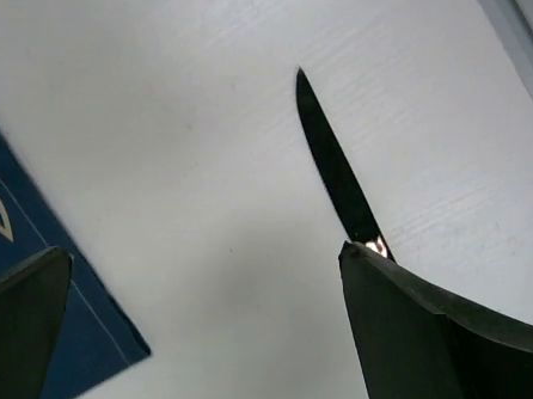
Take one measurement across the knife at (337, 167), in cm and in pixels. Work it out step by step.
Actual size: about 1.9 cm
Endpoints: (320, 176), (348, 163)
Apparent size = sqrt((348 - 320)^2 + (176 - 163)^2) = 31 px
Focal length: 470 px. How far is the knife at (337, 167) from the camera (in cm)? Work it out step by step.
Depth = focal length * actual size / apparent size = 470 * 1.9 / 31 = 28.8 cm
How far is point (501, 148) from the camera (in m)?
0.277
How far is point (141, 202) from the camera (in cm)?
31.0
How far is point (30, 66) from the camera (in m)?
0.299
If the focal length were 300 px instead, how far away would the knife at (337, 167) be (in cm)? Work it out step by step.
Depth = focal length * actual size / apparent size = 300 * 1.9 / 31 = 18.4 cm
